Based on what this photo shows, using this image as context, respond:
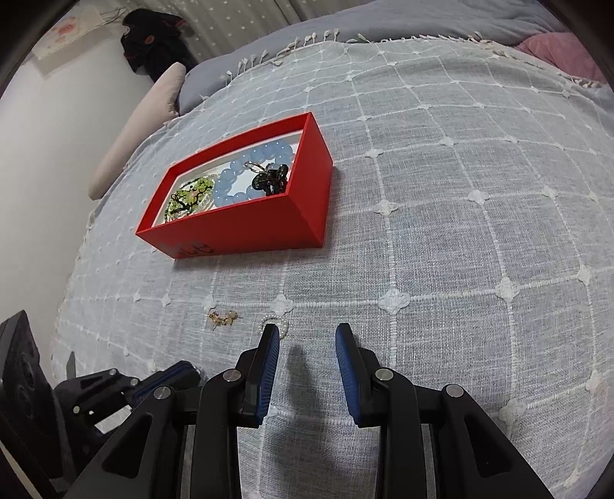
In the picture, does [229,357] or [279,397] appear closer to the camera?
[279,397]

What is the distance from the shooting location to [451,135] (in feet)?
0.530

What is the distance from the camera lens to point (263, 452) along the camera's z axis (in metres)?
0.115

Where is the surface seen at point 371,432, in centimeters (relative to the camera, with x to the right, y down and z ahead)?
(3.4, 8.6, 10.1)

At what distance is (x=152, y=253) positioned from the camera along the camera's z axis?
265 millimetres

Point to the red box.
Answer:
(246, 227)

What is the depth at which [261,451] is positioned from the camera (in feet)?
0.381

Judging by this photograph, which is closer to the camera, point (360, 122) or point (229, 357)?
point (229, 357)

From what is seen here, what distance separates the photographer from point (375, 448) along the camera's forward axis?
0.316 feet

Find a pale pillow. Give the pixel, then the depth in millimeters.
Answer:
(134, 127), 597 millimeters

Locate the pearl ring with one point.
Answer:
[285,328]

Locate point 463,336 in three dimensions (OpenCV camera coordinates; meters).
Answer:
(0.083, 0.035, 0.104)

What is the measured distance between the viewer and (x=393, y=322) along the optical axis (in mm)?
123

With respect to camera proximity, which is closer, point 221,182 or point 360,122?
point 221,182

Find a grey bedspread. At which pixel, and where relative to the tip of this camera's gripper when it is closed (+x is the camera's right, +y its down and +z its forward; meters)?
[461, 230], offset (0.096, -0.062, -0.002)

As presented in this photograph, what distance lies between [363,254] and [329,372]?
0.249ft

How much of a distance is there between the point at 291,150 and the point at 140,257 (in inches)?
10.51

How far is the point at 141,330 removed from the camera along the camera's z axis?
0.698 feet

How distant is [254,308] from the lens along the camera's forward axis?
0.167 meters

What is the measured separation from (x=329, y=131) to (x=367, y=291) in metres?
0.187

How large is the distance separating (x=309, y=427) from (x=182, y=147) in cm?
55.2
